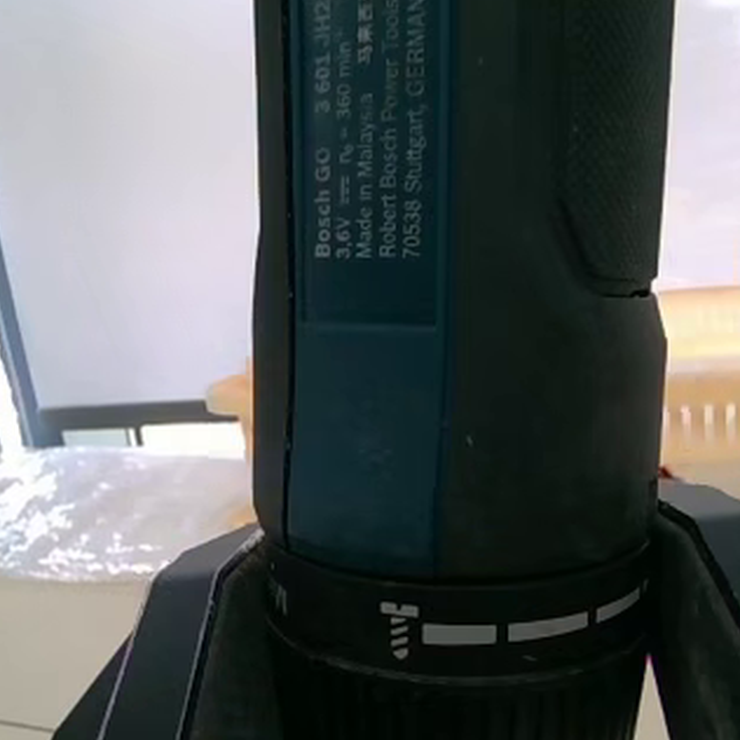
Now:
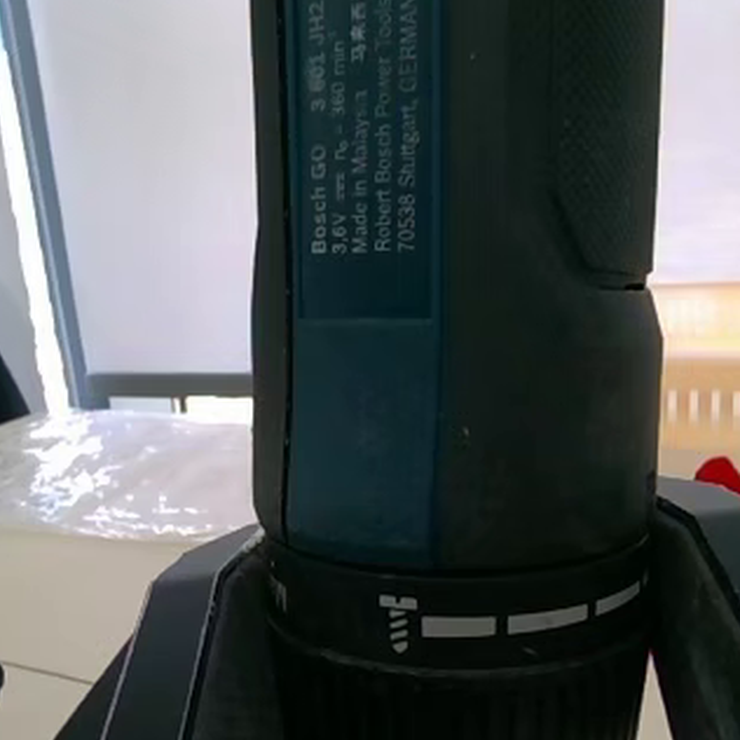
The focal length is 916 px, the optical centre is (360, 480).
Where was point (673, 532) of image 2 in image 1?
on the gripper
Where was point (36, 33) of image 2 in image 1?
out of view
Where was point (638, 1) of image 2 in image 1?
on the gripper
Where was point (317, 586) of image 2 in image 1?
on the gripper
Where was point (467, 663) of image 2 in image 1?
moved
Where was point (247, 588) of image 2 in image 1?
on the gripper
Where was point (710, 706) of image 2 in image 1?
on the gripper
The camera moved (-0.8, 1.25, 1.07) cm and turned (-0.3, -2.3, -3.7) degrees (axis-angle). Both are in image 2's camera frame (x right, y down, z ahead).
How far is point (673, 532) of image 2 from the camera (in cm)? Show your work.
In image 1: it moves with the camera, so can't triangulate
Depth ≈ 8.4 cm
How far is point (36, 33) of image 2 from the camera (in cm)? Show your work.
In image 1: out of view, so can't triangulate
Depth ≈ 93.9 cm
